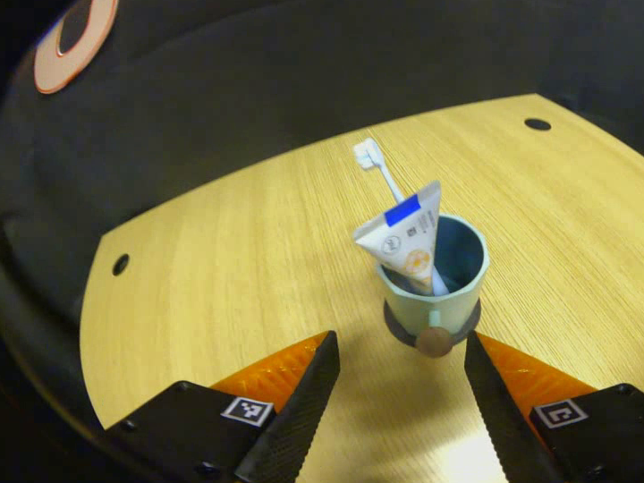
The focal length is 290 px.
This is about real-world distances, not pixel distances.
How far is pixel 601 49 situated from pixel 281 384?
74.2 cm

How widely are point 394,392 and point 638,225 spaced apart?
0.339 m

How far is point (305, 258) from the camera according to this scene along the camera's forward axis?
31.5cm

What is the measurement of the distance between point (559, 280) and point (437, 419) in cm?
17.9

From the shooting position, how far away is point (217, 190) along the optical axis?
44.6cm

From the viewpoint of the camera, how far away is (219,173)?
45.3cm

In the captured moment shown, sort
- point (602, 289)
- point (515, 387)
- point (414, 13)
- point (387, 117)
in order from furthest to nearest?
point (387, 117) > point (414, 13) > point (602, 289) > point (515, 387)

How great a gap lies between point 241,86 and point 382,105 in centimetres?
21.7

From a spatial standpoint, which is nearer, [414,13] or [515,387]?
[515,387]

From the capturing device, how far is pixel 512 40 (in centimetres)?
26.9

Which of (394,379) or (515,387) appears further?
(394,379)

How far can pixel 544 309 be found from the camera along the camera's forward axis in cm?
18.5

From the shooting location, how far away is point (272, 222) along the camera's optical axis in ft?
1.202

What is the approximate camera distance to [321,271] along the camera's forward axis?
0.297 m

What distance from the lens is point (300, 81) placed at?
0.339m

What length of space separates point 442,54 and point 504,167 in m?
0.224

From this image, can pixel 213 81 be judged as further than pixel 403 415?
Yes

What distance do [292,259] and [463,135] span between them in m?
0.313

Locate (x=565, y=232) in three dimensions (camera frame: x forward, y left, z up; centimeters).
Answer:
(21.6, -24.7, 0.6)

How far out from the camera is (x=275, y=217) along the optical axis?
1.209ft

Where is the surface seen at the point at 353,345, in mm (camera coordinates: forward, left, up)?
(234, -23, -103)

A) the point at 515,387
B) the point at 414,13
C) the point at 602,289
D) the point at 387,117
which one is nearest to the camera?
the point at 515,387

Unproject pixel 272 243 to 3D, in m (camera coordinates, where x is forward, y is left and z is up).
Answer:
(0.343, 0.061, -0.004)
